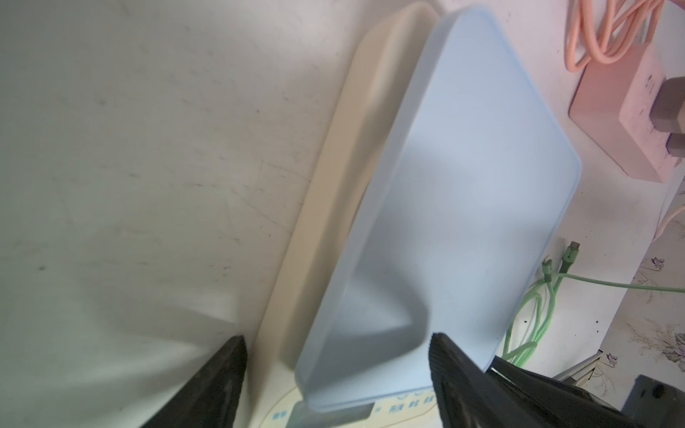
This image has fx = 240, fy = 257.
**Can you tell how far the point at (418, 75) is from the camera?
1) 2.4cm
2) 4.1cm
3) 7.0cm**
3

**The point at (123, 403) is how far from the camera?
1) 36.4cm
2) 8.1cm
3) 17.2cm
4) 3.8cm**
2

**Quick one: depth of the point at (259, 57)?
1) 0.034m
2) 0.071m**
2

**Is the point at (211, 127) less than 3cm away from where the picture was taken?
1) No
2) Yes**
1

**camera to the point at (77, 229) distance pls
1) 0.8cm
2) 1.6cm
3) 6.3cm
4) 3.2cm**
3

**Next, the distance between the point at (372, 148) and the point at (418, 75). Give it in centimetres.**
2.3cm.

